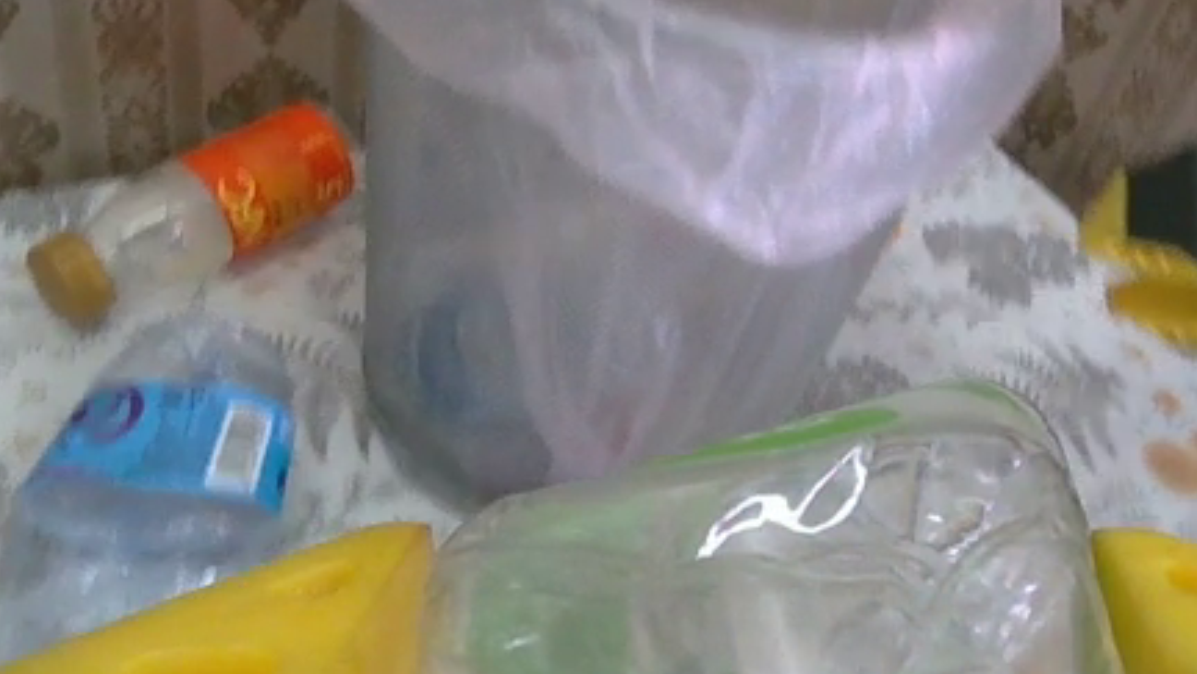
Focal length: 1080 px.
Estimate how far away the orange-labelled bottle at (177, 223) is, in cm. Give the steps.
Actual span ≈ 15.8 cm
Endpoints: (40, 293), (347, 139)
Apparent span = √((347 − 40)² + (293 − 139)²) = 343 px
Distance from the camera = focal length × actual span / apparent span = 1080 × 15.8 / 343 = 49.7 cm
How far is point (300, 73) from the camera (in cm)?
63.0
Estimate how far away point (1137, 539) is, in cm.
8.5
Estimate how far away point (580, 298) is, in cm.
38.4
